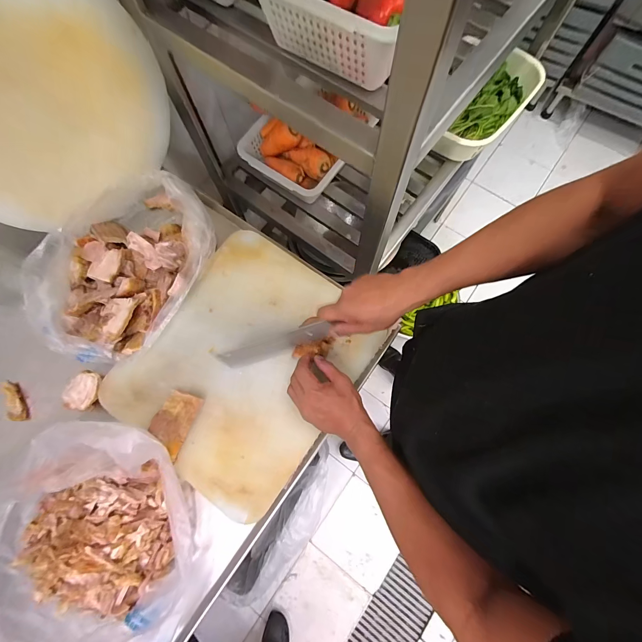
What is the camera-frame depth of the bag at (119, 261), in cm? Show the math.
Edges: (37, 333), (205, 208)
True size across the line of sight ≈ 35.1 cm
Apparent size = √((205 - 37)² + (333 - 208)²) = 209 px
Focal length ≈ 310 px
Depth = focal length × true size / apparent size = 310 × 35.1 / 209 = 52.1 cm
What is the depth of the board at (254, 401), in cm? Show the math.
Edges: (337, 288), (177, 471)
True size across the line of sight ≈ 40.8 cm
Apparent size = √((337 - 177)² + (471 - 288)²) = 243 px
Depth = focal length × true size / apparent size = 310 × 40.8 / 243 = 52.0 cm
